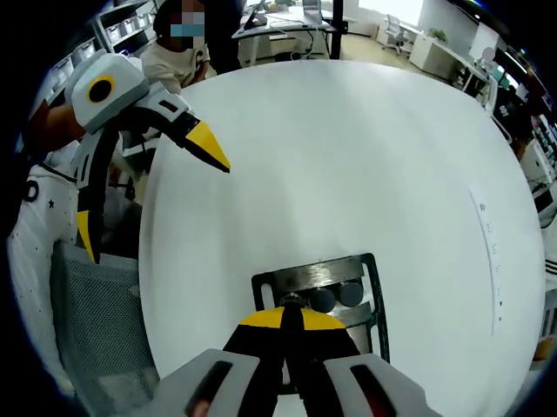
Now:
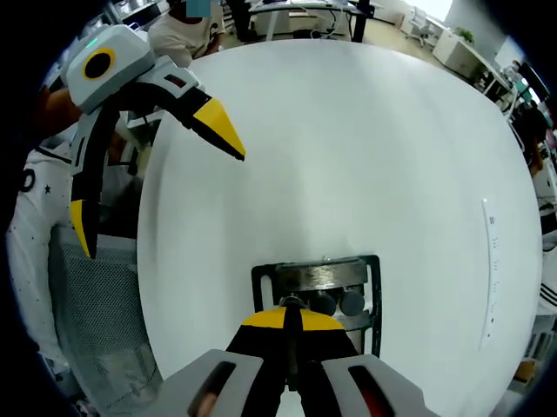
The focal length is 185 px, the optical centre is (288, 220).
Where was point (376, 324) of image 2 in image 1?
[380, 320]
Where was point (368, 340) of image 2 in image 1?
[375, 338]
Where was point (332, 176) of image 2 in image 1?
[321, 183]
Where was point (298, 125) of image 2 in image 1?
[284, 139]
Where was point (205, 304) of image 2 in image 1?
[206, 316]
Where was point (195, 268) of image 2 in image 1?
[194, 280]
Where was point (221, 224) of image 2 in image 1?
[218, 236]
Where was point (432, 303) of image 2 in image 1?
[434, 294]
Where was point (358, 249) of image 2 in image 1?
[352, 250]
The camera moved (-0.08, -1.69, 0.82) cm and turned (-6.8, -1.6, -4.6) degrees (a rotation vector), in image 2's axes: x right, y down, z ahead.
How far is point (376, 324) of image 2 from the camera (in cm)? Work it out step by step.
Match in image 1: (380, 320)
Lens distortion: too large to triangulate
Depth by eye ≈ 16.6 cm
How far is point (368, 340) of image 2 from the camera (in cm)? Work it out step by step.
Match in image 1: (375, 338)
Lens distortion: too large to triangulate
Depth by eye ≈ 16.4 cm
